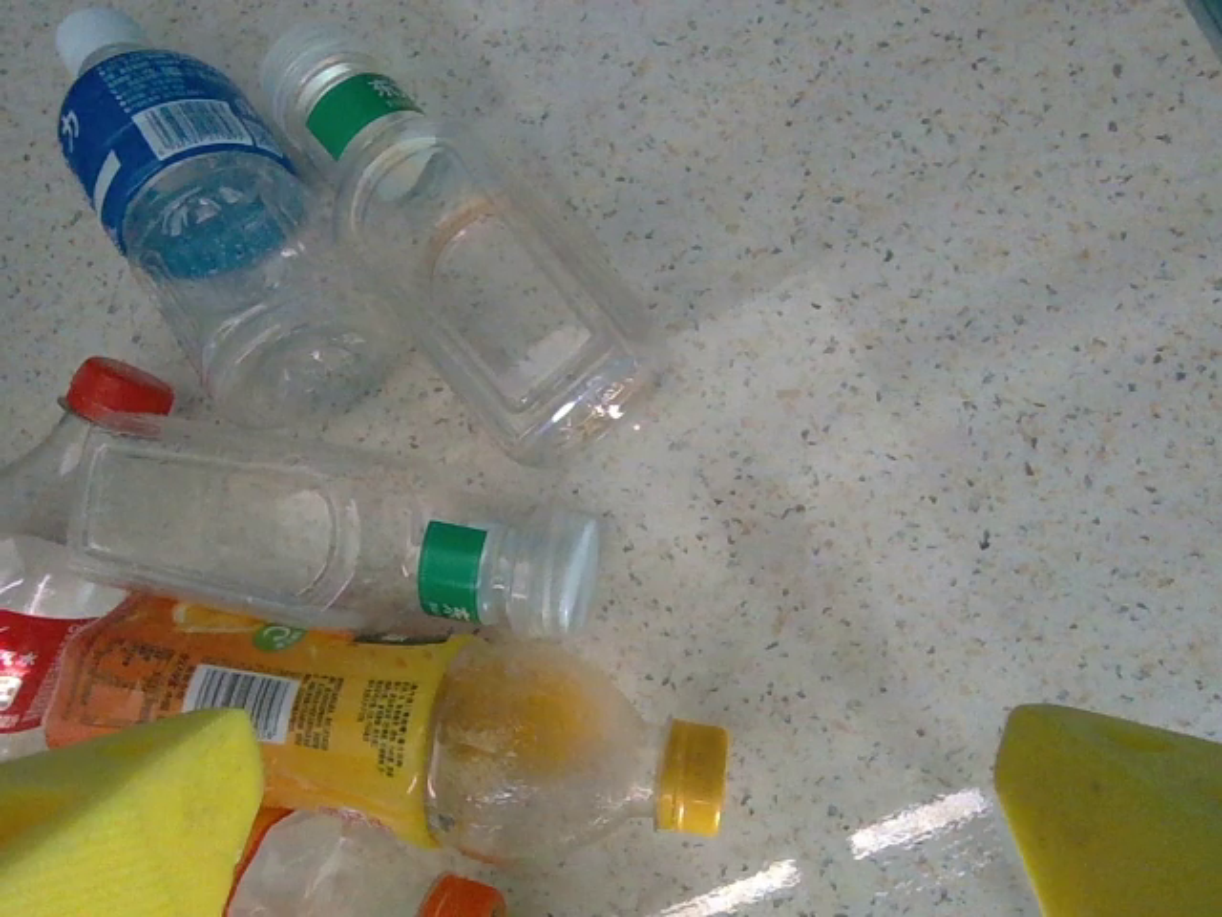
Input: How wide does the hand have to open to take the yellow cap at (697, 749), in m? Use a full sentence.
Output: The physical width of the yellow cap at (697, 749) comes out to 0.018 meters.
Input: Distance of the blue-labelled bottle at (193, 190) from the lens, in m? Use a full sentence.
Output: From where the picture was taken, the blue-labelled bottle at (193, 190) is about 0.229 meters away.
Input: Give me the longest visible dimension of the yellow cap at (697, 749). [m] Use a full sentence.
Output: The actual length of the yellow cap at (697, 749) is close to 0.029 meters.
Input: Looking at this photo, what's the depth of the yellow-labelled juice bottle at (499, 753), in m? Use a full sentence.
Output: Along the camera's viewing axis, the yellow-labelled juice bottle at (499, 753) is 0.203 meters out.
Input: Let me know the depth of the yellow cap at (697, 749). [m] Use a full sentence.
Output: The depth of the yellow cap at (697, 749) is 0.211 meters.
